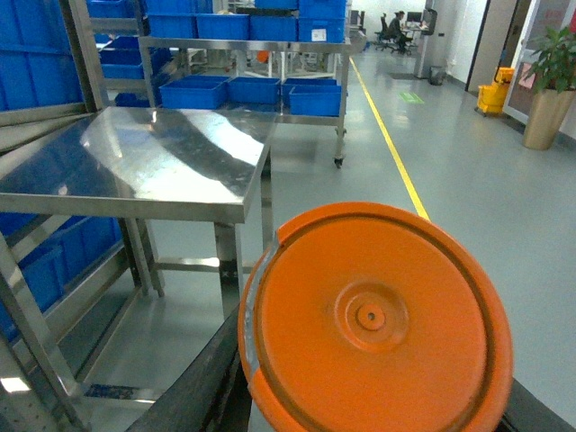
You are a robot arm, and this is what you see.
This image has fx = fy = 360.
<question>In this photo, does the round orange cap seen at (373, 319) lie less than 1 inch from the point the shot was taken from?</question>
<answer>no</answer>
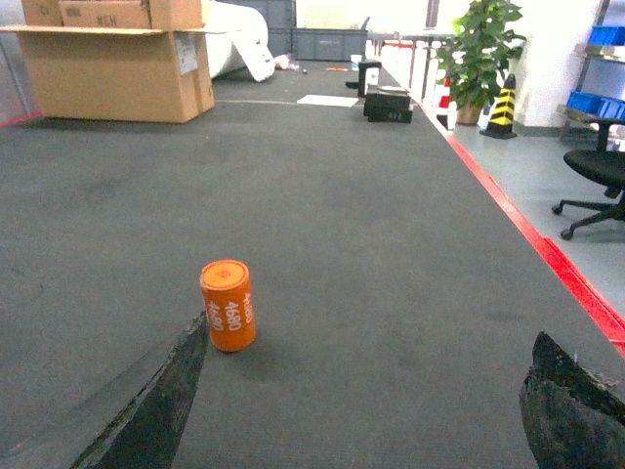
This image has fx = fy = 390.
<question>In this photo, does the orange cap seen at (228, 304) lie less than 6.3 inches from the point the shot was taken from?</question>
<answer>no</answer>
